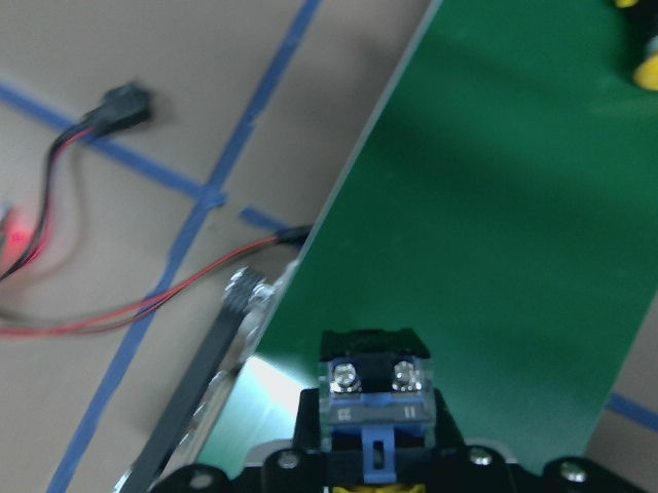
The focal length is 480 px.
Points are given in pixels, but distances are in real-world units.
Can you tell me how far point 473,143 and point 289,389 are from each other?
13.5 cm

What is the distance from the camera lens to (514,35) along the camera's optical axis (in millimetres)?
214

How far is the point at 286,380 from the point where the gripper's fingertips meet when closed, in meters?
0.06

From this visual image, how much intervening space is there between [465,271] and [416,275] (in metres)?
0.02

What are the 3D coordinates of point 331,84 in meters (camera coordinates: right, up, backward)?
(0.000, 0.098, -0.286)

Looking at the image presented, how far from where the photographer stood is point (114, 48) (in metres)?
0.28

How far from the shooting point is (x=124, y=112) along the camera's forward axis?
0.885 feet

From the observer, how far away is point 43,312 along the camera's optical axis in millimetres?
277

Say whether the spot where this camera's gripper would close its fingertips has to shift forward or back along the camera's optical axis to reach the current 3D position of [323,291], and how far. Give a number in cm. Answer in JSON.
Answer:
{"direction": "forward", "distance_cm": 4.7}

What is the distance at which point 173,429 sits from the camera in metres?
0.22

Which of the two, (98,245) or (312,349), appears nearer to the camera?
(312,349)

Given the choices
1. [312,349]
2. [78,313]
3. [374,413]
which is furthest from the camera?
[78,313]

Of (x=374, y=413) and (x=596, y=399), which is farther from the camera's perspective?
(x=596, y=399)

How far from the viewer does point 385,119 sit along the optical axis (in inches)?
8.30

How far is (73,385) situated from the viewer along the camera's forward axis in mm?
275

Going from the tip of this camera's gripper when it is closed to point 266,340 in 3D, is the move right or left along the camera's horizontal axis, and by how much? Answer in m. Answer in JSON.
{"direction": "left", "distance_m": 0.041}

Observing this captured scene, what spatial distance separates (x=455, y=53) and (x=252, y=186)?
0.439 ft

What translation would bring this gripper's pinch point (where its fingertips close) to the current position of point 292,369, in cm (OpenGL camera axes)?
(-2.9, 0.5, -4.6)

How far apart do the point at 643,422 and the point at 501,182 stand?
0.607 ft

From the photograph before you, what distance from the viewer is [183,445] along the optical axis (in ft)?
0.70

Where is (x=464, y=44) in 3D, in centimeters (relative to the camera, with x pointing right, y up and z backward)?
(5.9, 9.1, -21.3)

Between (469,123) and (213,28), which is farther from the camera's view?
(213,28)

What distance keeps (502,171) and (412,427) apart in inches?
5.37

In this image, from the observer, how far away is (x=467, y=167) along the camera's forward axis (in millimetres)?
211

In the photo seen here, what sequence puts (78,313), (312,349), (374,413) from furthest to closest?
(78,313)
(312,349)
(374,413)

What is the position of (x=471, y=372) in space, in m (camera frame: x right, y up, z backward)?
(0.060, -0.054, -0.207)

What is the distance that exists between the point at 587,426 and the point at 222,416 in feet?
0.52
